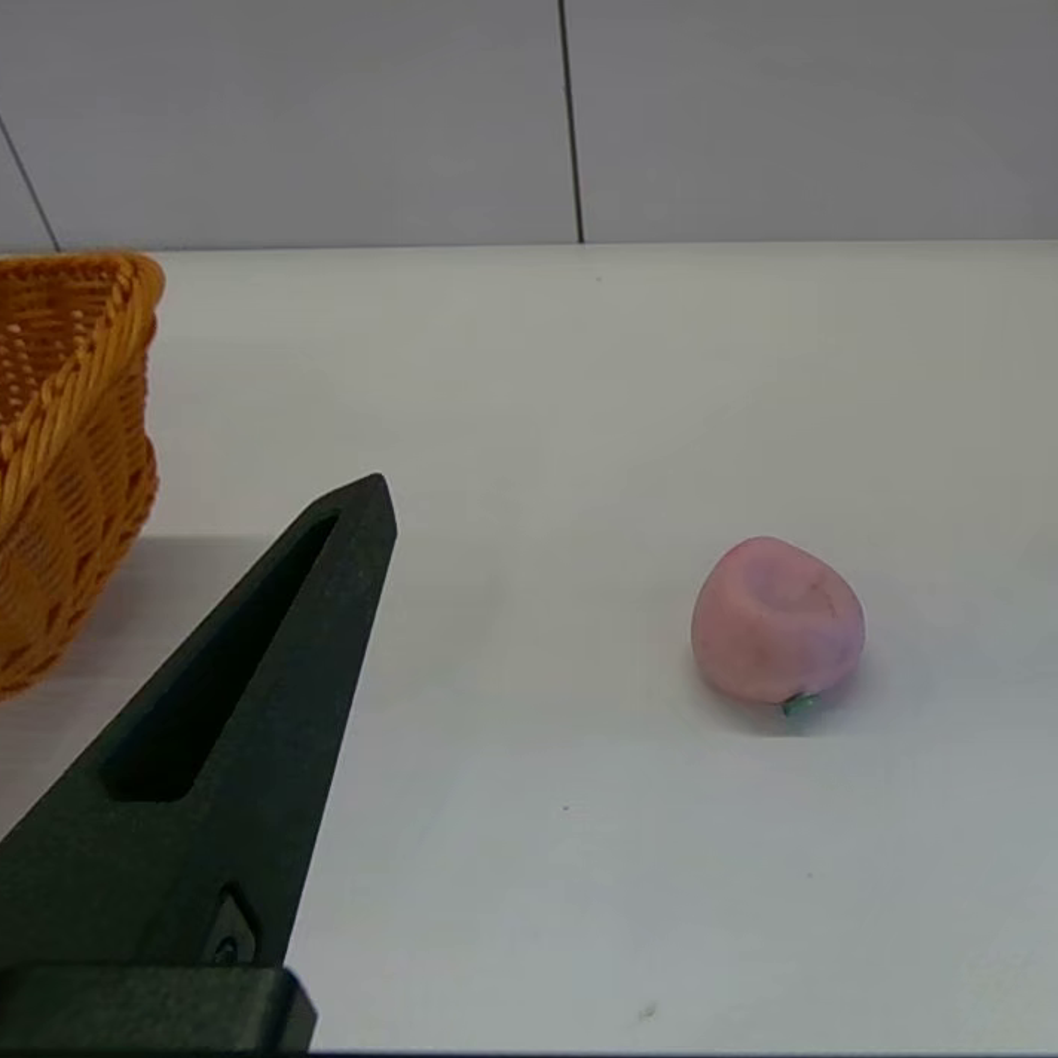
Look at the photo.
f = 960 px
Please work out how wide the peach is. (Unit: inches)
2.3 in

